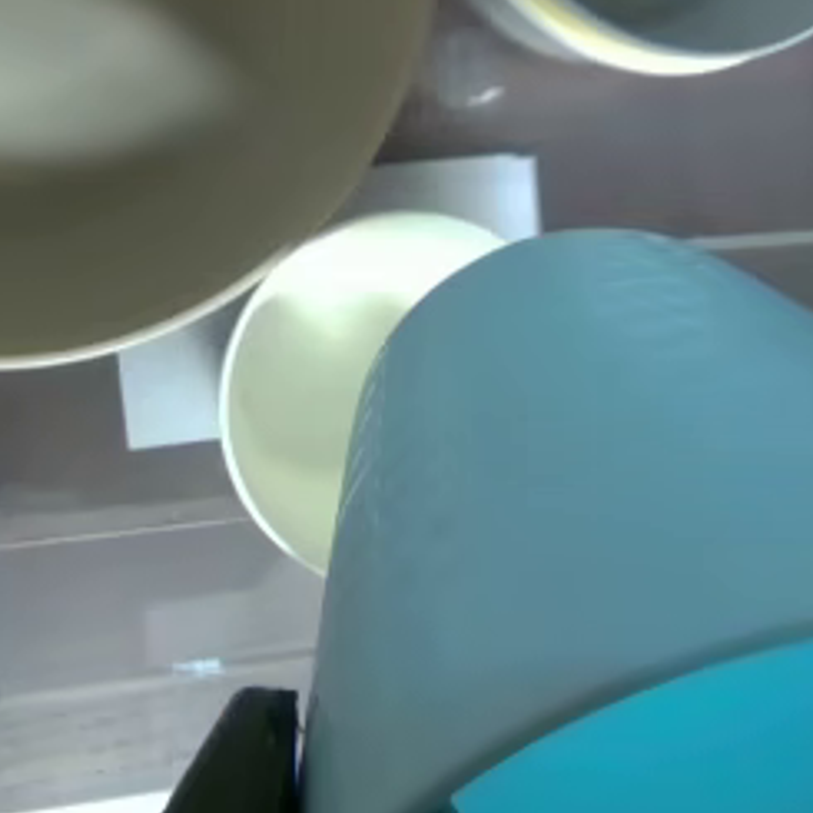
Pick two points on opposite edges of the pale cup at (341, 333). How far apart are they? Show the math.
Actual span ≈ 9.1 cm
Opposite edges: (247, 510), (407, 212)
Span in pixels = √((407 − 247)² + (510 − 212)²) = 338 px
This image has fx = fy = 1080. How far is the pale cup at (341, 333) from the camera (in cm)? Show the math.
Depth = focal length × actual span / span in pixels = 1080 × 9.1 / 338 = 29.1 cm
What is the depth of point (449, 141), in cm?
30.5
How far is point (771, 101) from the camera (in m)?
0.325
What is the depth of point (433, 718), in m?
0.067
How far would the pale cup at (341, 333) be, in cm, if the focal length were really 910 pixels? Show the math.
Depth = focal length × actual span / span in pixels = 910 × 9.1 / 338 = 24.5 cm
